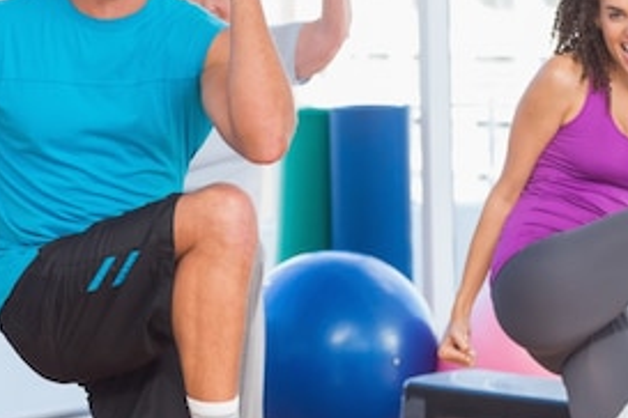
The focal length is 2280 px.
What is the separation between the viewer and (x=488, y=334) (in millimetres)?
7204

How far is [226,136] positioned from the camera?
3824 millimetres

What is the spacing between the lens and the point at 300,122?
7854 millimetres

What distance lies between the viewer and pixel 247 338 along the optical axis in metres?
5.13

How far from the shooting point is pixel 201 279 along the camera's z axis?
143 inches

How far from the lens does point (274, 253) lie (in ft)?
27.9

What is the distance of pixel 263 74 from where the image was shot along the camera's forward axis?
145 inches

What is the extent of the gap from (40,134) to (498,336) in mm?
3573

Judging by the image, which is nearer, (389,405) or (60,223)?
(60,223)

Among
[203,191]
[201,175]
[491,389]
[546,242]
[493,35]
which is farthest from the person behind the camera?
[493,35]

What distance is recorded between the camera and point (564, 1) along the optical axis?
4.62m

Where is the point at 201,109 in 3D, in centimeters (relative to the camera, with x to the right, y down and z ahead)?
(-19, -17, 387)

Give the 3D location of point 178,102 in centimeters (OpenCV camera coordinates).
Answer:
(-23, -18, 383)

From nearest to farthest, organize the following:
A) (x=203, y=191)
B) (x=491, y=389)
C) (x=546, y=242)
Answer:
(x=203, y=191) → (x=546, y=242) → (x=491, y=389)

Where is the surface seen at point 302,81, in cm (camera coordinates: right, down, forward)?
(-3, -31, 562)

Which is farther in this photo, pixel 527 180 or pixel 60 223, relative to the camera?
pixel 527 180

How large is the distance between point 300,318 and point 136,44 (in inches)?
137

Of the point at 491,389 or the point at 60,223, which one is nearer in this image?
the point at 60,223

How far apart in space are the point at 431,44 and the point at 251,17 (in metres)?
4.72

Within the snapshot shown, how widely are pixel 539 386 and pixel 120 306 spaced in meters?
2.85

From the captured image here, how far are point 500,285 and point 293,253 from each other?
3.62 meters

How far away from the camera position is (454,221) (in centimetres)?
843

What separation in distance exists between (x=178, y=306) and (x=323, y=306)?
11.9 feet
